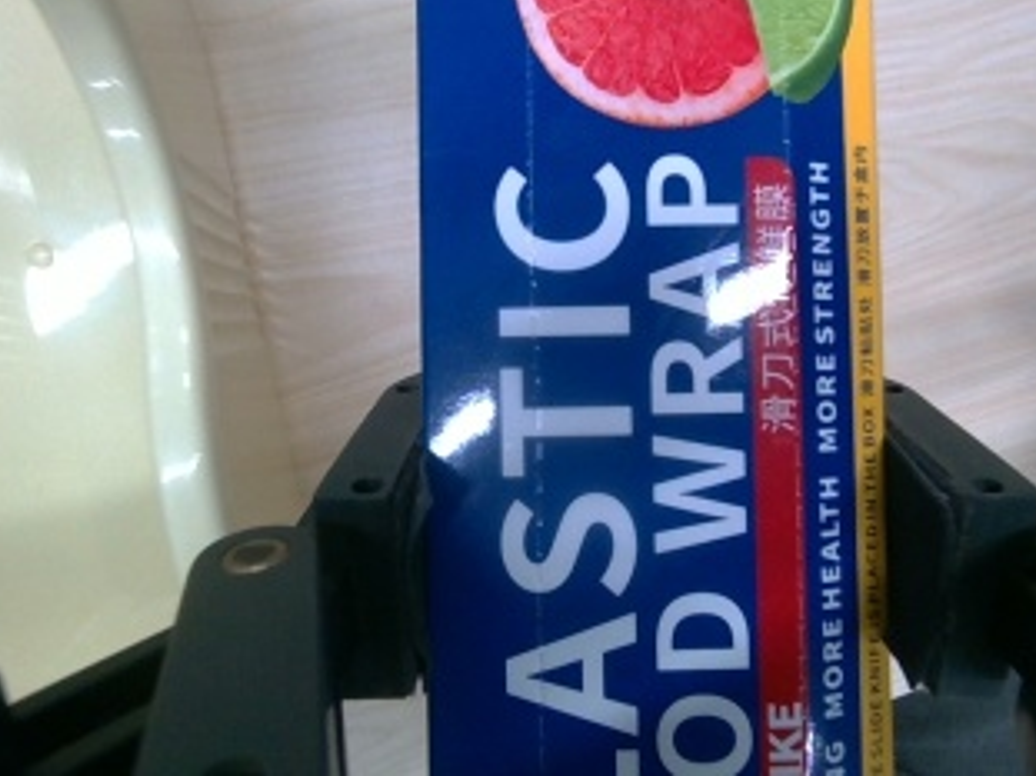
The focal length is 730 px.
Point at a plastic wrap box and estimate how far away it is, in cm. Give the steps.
Position in the image: (647, 394)
Opposite edges: (425, 379), (881, 372)
Size in the image = sqrt((881 - 425)**2 + (379 - 372)**2) = 456 px
Real size ~ 5.2 cm
Depth = focal length * real size / size in the image = 730 * 5.2 / 456 = 8.3 cm
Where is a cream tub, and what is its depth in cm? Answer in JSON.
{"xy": [14, 311], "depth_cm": 26.1}
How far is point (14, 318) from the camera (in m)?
0.261
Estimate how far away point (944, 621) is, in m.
0.072
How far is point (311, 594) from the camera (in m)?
0.062
